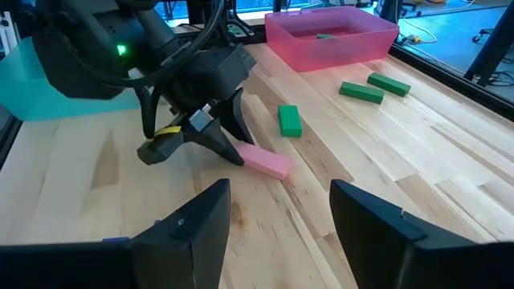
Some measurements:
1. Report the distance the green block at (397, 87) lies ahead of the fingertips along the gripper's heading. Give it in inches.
15.0 in or so.
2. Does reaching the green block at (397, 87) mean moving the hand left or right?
Looks like right.
